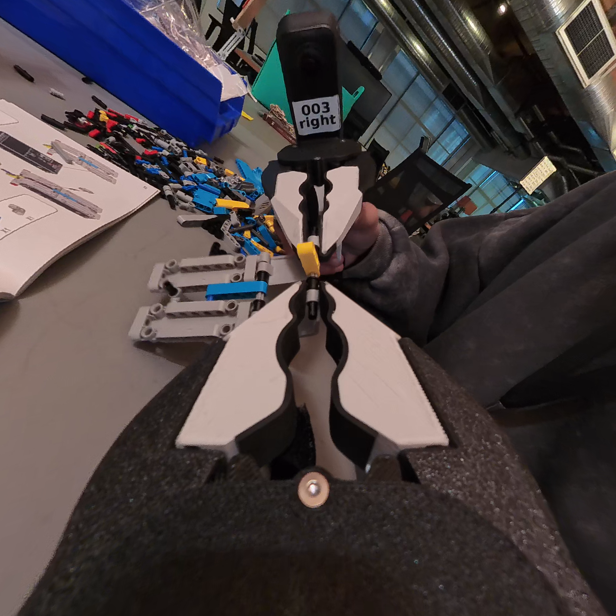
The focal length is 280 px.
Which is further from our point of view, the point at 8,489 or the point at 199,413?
the point at 8,489

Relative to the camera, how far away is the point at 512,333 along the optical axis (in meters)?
0.275

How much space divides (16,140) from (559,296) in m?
0.479

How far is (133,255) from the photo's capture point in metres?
0.223

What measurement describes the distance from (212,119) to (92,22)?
0.151 m

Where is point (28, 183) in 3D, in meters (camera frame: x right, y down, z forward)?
(-0.189, -0.085, 0.197)

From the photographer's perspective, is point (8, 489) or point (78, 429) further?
point (78, 429)

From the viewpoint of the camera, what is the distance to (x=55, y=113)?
0.931ft

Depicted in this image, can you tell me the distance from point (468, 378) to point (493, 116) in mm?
6358

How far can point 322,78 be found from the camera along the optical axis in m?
0.216

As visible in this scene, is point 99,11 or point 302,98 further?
point 99,11

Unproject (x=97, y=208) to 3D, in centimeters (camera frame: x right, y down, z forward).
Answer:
(-16.3, -7.7, 22.3)

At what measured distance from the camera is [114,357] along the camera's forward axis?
0.165m

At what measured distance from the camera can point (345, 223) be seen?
175 mm

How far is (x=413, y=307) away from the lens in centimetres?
38.4

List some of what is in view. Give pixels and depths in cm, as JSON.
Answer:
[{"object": "short black axle", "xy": [313, 311], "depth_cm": 13.8}, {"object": "bench", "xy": [75, 354], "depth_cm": 15.3}, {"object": "blue bar", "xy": [235, 289], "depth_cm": 16.9}]

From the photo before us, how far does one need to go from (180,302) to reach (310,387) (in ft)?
0.427

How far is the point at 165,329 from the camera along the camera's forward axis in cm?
17.0
